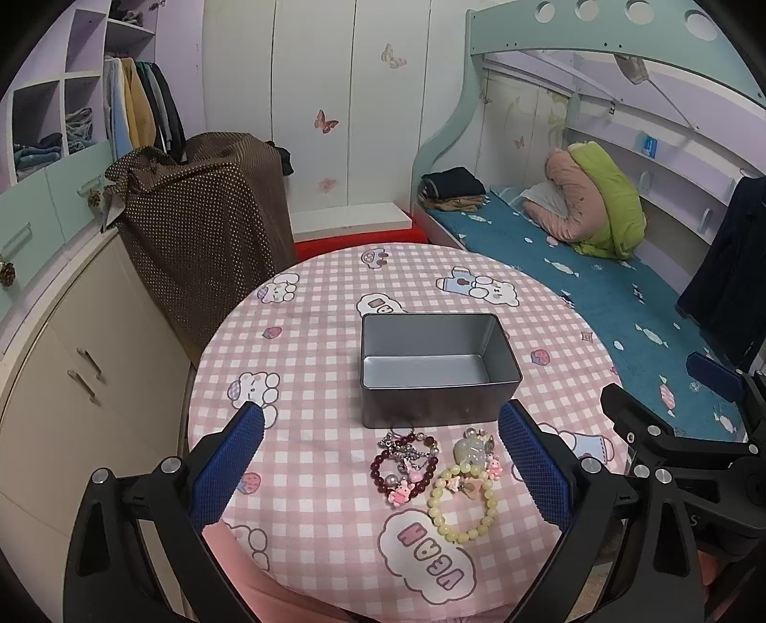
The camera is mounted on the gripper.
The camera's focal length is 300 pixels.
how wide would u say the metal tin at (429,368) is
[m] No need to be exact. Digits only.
0.12
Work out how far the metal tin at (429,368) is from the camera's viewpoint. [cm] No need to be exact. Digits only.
34
